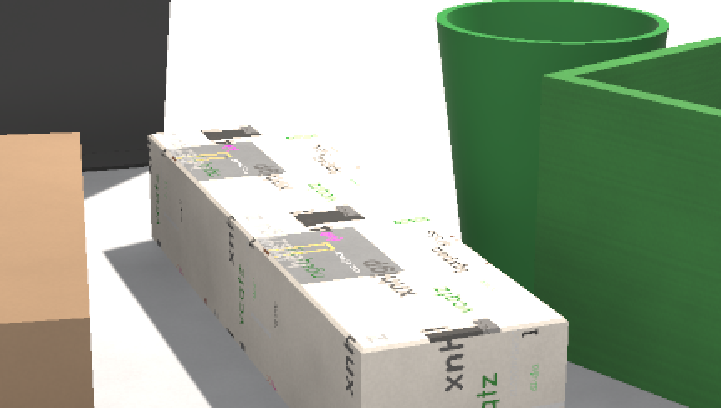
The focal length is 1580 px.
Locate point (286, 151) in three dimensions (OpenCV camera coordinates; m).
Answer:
(-0.022, -0.016, 0.480)

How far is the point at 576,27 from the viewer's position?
48.7 cm

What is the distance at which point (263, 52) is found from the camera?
2.546 ft

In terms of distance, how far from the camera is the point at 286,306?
1.248ft

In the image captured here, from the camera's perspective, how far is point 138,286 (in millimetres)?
469

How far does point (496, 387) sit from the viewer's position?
34.9 centimetres

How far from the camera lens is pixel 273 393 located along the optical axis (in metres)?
0.40

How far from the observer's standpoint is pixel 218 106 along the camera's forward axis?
674mm

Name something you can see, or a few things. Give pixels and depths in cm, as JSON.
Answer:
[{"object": "box", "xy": [360, 308], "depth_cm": 35.7}]

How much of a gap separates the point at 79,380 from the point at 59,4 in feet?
0.72

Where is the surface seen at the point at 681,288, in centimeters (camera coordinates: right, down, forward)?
(7.8, 2.1, 38.2)

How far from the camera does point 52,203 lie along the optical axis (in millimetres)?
419
